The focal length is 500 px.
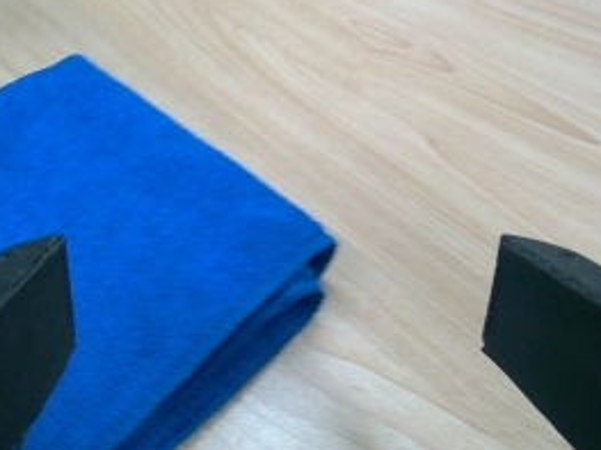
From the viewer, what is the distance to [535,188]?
0.216 m

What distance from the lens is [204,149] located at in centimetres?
17.6

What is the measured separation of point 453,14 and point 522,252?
231 millimetres

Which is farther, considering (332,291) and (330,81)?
(330,81)

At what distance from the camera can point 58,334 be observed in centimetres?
8.6

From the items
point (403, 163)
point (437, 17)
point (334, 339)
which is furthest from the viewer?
point (437, 17)

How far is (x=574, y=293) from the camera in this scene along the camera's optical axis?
8.1 cm

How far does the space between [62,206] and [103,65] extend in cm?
10.8

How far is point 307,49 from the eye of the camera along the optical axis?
0.255m

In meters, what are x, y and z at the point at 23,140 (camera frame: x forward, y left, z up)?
(0.170, 0.101, 0.031)

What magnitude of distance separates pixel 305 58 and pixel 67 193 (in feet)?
0.465

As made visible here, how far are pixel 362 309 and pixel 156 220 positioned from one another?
0.076 meters

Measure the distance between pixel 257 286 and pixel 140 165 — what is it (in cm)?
6.2

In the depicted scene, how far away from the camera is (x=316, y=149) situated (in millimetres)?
216

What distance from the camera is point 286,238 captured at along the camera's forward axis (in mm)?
155

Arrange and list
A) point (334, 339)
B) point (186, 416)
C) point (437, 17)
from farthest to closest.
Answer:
point (437, 17) → point (334, 339) → point (186, 416)

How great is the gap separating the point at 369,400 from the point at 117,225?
0.096 meters

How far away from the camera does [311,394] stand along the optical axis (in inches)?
6.16

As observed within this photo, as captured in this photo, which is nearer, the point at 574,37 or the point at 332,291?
the point at 332,291

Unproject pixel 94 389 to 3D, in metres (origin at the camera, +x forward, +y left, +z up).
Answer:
(0.122, 0.053, -0.043)

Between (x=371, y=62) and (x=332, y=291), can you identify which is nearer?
(x=332, y=291)

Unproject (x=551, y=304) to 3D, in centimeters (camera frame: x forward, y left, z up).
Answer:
(8.5, -4.0, -1.3)

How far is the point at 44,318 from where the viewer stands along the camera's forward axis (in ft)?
0.261
